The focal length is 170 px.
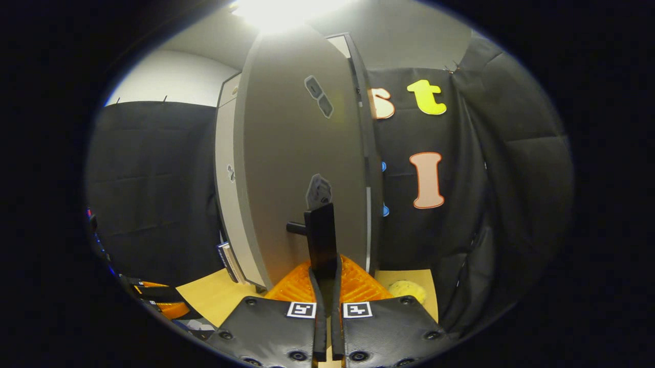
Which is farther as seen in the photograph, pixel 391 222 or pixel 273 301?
pixel 391 222

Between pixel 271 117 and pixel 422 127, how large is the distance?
2.542 feet

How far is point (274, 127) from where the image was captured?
0.409ft

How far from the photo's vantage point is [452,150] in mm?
617

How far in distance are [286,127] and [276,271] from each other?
144 mm

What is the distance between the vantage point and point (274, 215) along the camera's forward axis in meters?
0.13

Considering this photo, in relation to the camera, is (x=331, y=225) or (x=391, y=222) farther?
(x=391, y=222)

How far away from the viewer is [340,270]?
0.370 feet

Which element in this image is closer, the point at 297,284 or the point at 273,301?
the point at 273,301

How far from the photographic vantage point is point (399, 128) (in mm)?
678

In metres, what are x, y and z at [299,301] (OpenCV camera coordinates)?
(-0.016, 0.069, 0.067)

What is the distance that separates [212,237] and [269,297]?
3.512ft

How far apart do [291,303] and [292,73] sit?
22.1cm

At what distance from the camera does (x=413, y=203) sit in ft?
2.26

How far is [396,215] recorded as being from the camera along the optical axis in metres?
0.71

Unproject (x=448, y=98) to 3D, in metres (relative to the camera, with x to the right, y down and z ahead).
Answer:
(0.648, -0.549, 0.580)

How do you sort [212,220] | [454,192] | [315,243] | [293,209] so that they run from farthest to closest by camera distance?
[212,220] → [454,192] → [293,209] → [315,243]

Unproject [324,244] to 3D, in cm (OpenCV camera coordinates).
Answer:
(-0.3, 4.9, 11.9)

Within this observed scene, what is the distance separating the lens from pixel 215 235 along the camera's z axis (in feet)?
2.75

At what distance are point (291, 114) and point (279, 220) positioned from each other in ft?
0.36

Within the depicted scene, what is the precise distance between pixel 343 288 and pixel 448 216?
2.700ft

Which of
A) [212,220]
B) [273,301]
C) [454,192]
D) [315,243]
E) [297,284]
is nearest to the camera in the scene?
[273,301]

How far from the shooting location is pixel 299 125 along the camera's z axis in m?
0.15
